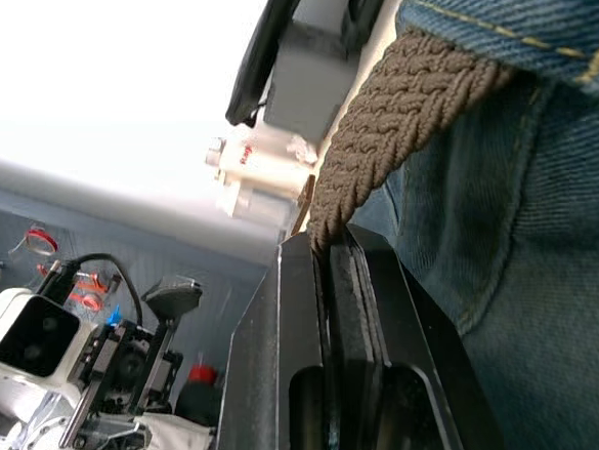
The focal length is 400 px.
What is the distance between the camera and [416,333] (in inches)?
2.38

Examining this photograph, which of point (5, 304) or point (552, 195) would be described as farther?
point (5, 304)

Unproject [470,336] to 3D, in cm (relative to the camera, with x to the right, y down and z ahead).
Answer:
(4.1, 2.7, 9.6)

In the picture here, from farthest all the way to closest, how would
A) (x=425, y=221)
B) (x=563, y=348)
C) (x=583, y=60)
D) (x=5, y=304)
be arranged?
(x=5, y=304), (x=425, y=221), (x=563, y=348), (x=583, y=60)

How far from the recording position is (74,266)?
248mm

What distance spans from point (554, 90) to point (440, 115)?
0.062ft

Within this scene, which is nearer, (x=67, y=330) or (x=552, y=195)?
(x=552, y=195)

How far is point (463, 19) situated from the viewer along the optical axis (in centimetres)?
6.3

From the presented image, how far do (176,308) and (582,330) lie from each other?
23.2 centimetres

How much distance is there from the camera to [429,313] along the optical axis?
64mm

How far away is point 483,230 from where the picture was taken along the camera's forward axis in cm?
9.1

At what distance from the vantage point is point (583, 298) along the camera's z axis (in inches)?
2.86

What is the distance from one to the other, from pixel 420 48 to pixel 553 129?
0.026 m

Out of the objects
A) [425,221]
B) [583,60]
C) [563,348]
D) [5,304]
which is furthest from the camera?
[5,304]

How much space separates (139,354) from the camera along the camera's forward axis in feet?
0.890

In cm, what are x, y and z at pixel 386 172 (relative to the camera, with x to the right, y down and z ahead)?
(1.5, -0.9, 7.0)

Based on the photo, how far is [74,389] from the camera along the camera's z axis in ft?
0.809

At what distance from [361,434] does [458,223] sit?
56 mm

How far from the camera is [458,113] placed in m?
0.061

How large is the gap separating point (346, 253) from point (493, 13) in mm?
45

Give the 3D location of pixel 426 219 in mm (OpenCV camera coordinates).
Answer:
(35, -1, 111)

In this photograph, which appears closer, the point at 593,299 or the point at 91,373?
the point at 593,299

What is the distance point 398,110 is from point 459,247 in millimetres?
46
